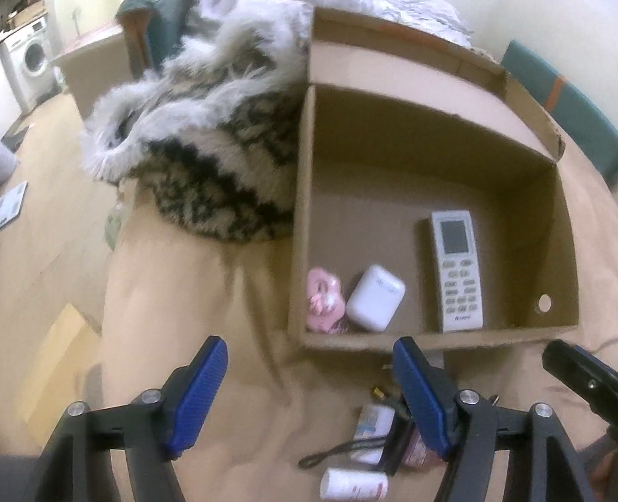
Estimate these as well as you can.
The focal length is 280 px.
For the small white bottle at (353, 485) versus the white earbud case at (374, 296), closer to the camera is the small white bottle.
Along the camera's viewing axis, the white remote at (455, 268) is 25 centimeters out.
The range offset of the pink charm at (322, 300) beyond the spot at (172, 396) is 16 centimeters.
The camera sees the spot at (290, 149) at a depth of 25 centimeters.
